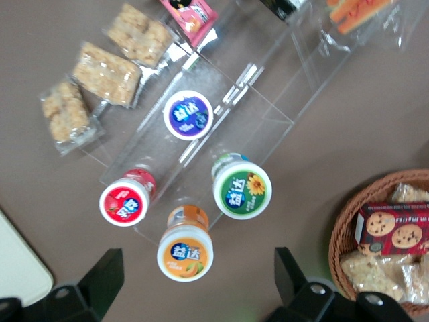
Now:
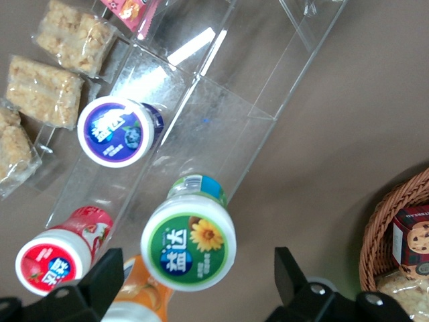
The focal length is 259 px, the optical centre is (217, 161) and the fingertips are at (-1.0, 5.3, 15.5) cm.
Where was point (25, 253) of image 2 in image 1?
[108, 192]
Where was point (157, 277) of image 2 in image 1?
[222, 208]
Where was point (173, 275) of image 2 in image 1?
[231, 207]
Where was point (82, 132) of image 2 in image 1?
[167, 112]
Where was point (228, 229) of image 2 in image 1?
[269, 183]
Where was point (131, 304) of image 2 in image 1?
[195, 227]
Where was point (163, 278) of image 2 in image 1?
[225, 208]
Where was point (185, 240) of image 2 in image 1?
[243, 186]
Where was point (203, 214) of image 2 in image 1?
[256, 171]
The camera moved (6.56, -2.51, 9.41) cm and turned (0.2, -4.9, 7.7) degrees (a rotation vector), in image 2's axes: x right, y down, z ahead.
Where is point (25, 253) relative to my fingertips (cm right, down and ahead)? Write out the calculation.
Same point in image 1: (108, 192)
Lens distortion: small
Without the rotation = (108, 192) rotated by (-0.2, 4.9, -7.7) degrees = (138, 204)
Shift in x = 138 - 25 = 113 px
Pixels from centre = 138 - 217 = -79 px
Depth = (focal length · move right - pixels from centre · move ahead) / shift = (259 · 6.56 - (-79) · 9.41) / 113 = (1699.04 - (-743.39)) / 113 = 2442.43 / 113 = 21.6 cm
Right of the camera ≈ -16.2 cm
Down from the camera ≈ 7.8 cm
Offset = (right, down, depth) - fingertips = (-16.2, 7.8, 21.6) - (-1.0, 5.3, 15.5) = (-15.2, 2.5, 6.1) cm
If I closed now, would that point be between the fingertips? no
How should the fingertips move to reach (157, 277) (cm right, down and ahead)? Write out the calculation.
Same point in image 1: (222, 208)
Lens distortion: small
Without the rotation = (222, 208) rotated by (-0.2, 4.9, -7.7) degrees = (251, 207)
Shift in x = 251 - 157 = 94 px
Pixels from centre = 251 - 217 = 34 px
Depth = (focal length · move right - pixels from centre · move ahead) / shift = (259 · 6.56 - 34 · 9.41) / 94 = (1699.04 - 319.94) / 94 = 1379.1 / 94 = 14.7 cm
Right of the camera = (x - centre x) · depth / focal length = (157 - 217) · 14.7 / 259 = -3.4 cm
Down from the camera = (y - centre y) · depth / focal length = (277 - 161) · 14.7 / 259 = 6.6 cm
Offset = (right, down, depth) - fingertips = (-3.4, 6.6, 14.7) - (-1.0, 5.3, 15.5) = (-2.4, 1.3, -0.8) cm
If I closed now, would that point be between the fingertips? maybe
